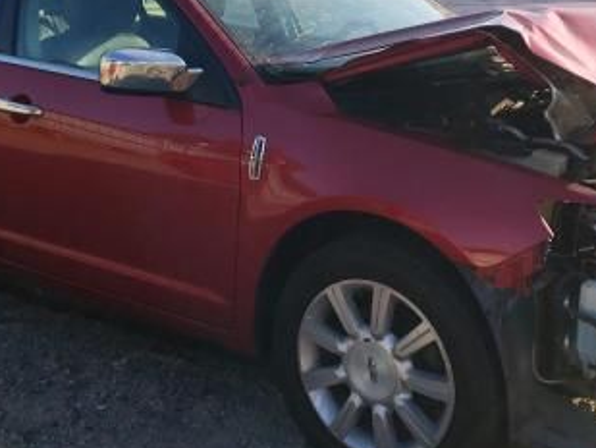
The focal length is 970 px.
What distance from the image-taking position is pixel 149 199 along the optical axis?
352 centimetres

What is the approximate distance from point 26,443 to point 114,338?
87 cm

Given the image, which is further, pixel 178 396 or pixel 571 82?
pixel 178 396

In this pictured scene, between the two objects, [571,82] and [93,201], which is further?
[93,201]

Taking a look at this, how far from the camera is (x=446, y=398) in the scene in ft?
9.63

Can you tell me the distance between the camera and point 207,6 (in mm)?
3538

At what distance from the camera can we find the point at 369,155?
9.83 ft

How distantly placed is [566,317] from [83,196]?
1.89 meters

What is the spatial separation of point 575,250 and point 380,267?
58 cm

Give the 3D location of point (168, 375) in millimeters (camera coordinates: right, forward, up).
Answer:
(-520, 3964, -607)

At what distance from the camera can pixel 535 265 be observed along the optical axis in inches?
107

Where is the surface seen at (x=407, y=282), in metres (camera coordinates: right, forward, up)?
(0.33, 2.92, -0.18)

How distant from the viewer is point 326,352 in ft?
10.6

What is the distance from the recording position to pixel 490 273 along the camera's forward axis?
277 cm

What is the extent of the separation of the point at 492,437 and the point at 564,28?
127 cm

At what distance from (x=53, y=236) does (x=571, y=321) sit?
2.10 metres

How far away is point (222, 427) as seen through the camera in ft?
11.7

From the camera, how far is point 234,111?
3284 mm

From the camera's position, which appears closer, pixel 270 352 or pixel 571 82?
pixel 571 82

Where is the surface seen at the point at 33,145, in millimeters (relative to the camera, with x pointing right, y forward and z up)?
(-1044, 3843, 310)

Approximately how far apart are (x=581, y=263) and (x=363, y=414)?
2.85 feet
